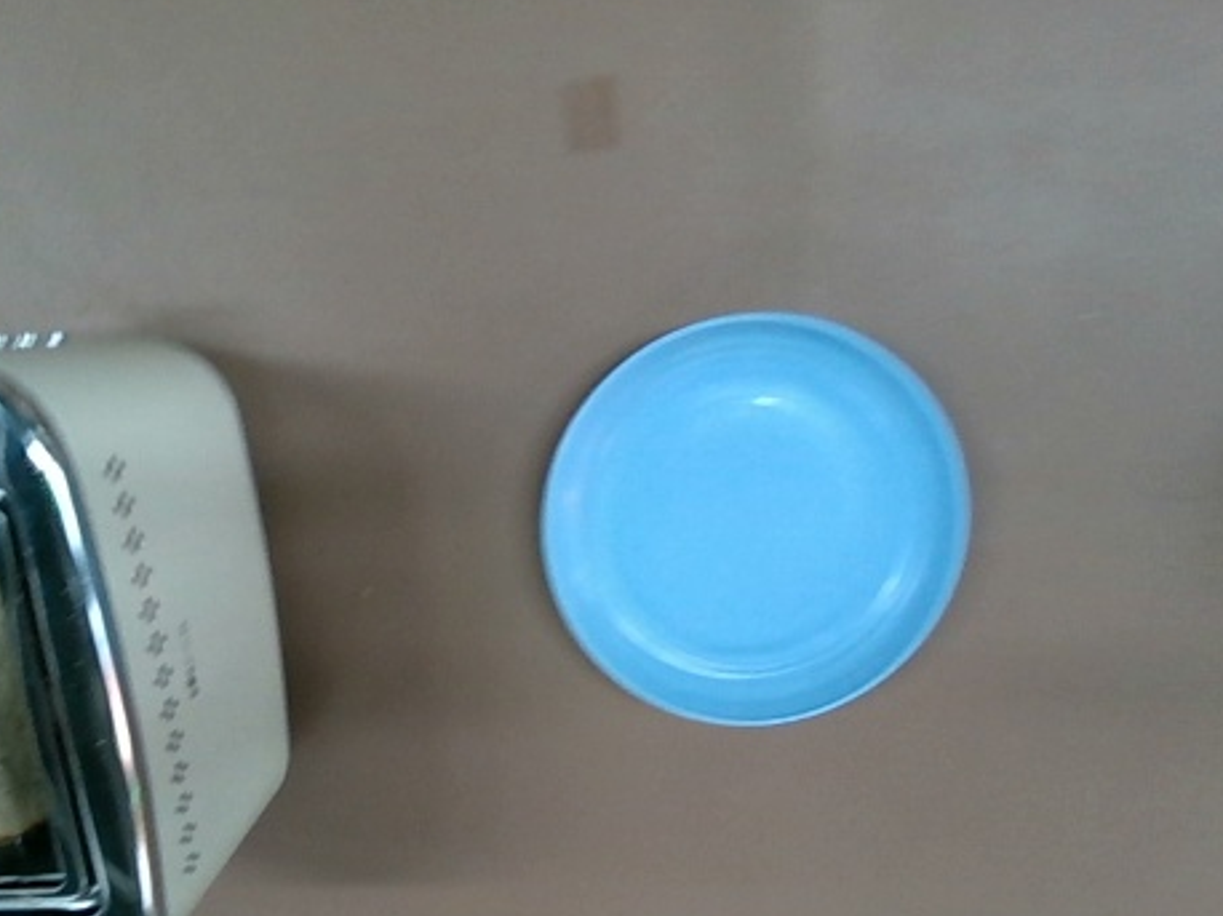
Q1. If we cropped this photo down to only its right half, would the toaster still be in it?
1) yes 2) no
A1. 2)

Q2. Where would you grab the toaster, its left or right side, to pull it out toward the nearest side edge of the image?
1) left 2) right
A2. 1)

